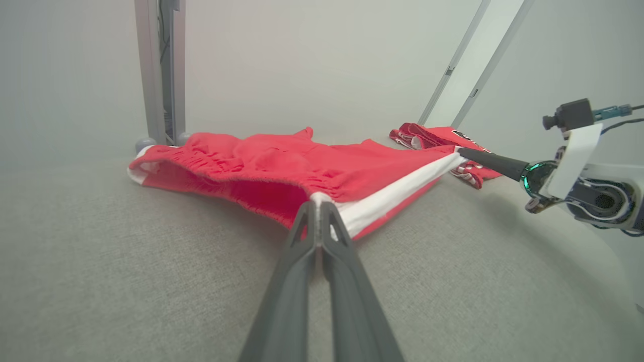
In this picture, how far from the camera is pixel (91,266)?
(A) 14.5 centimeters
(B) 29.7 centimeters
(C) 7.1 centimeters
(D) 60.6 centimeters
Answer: A
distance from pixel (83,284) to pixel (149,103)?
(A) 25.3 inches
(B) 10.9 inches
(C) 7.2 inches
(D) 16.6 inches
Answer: D
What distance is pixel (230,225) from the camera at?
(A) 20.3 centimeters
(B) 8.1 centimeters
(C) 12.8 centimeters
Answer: A
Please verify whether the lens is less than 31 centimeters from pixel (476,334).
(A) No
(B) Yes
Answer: B
